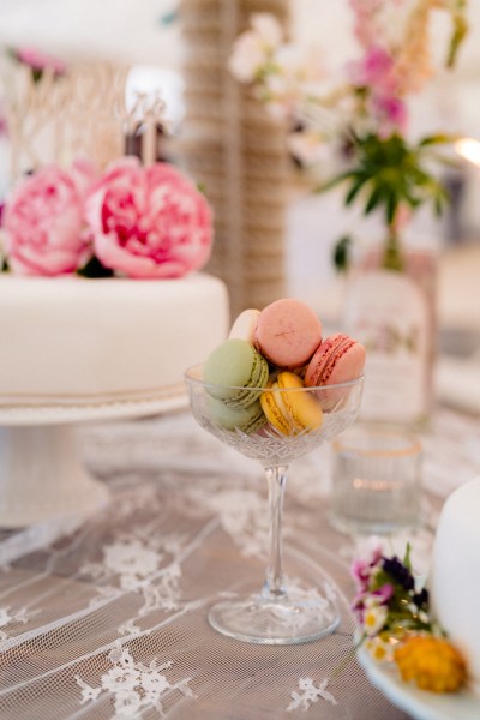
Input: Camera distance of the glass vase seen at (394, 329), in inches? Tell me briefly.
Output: Approximately 51.2 in.
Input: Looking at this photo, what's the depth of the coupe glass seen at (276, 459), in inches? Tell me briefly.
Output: Around 32.9 in.
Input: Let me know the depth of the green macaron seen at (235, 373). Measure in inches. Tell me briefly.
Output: 31.2 in from the camera.
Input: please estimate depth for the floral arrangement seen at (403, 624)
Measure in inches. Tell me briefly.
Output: Approximately 29.6 in.
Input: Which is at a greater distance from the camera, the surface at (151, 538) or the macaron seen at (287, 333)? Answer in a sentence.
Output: The surface at (151, 538) is the more distant one.
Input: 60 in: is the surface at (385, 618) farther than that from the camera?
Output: No
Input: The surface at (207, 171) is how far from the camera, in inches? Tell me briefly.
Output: Approximately 59.7 in.
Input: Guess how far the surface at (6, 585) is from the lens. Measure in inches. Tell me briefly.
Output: About 37.2 in.
